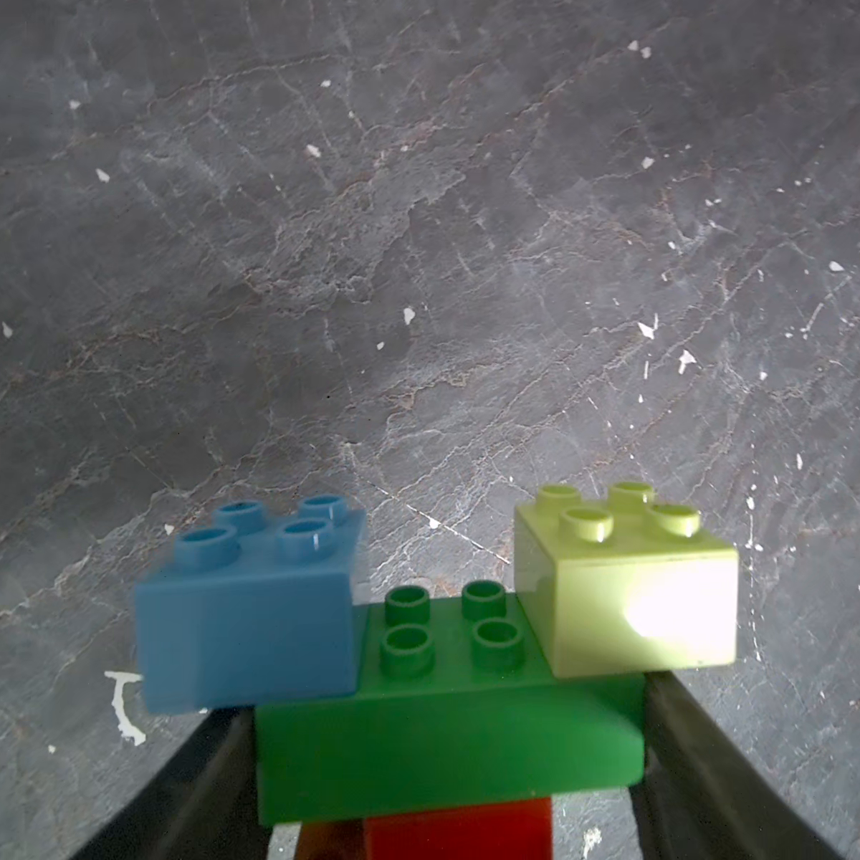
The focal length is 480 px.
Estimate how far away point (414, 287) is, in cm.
19.3
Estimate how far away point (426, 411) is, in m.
0.192
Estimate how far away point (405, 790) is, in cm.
7.3
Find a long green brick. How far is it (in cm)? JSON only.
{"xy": [460, 727], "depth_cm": 7.3}
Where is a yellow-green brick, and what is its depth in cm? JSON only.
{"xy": [627, 580], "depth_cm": 7.4}
